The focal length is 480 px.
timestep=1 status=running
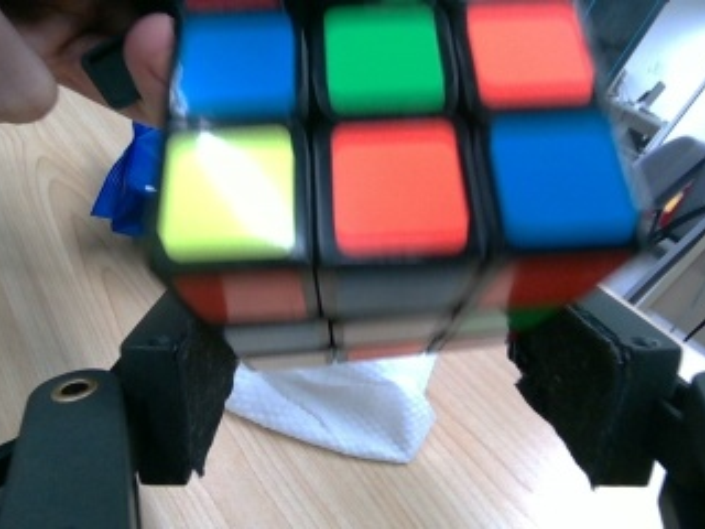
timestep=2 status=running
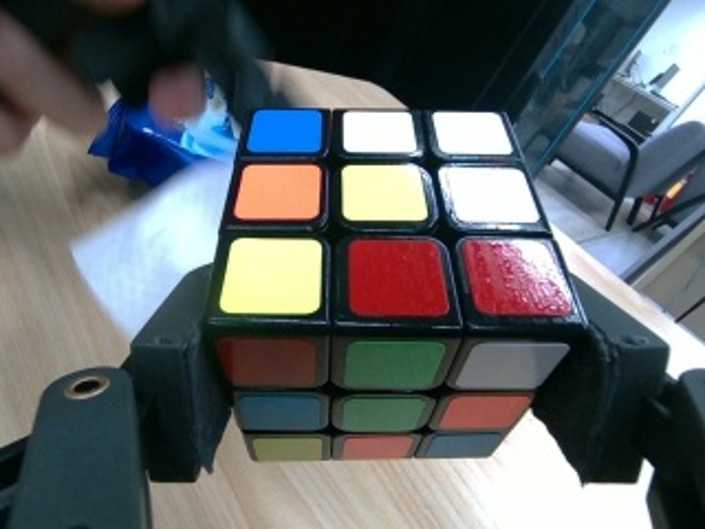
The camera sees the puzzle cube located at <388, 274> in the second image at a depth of 7.7 centimeters.
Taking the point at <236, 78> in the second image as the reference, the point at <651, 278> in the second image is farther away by 132.6 centimeters.
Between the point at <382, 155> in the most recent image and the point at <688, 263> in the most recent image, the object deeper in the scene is the point at <688, 263> in the most recent image.
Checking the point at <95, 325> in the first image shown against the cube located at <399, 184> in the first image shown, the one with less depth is the cube located at <399, 184> in the first image shown.
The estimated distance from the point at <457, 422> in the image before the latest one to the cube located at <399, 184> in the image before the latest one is 21.8 centimeters.
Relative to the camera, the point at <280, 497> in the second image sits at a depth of 17.3 centimeters.
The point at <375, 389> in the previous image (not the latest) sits 22.4 centimeters from the camera.
